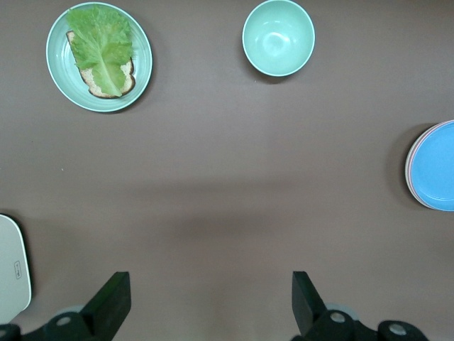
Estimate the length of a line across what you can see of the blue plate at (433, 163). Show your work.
True span: about 16.8 cm
Edges: (431, 131), (431, 207)
Span in the image = 207 - 131 = 76 px
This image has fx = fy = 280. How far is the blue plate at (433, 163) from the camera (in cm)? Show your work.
Distance = focal length * true span / span in the image = 280 * 16.8 / 76 = 61.9 cm
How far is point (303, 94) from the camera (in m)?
0.57
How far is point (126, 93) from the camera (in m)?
0.55
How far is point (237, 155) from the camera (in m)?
0.59
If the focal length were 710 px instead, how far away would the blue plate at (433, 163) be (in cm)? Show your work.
Distance = focal length * true span / span in the image = 710 * 16.8 / 76 = 156.9 cm
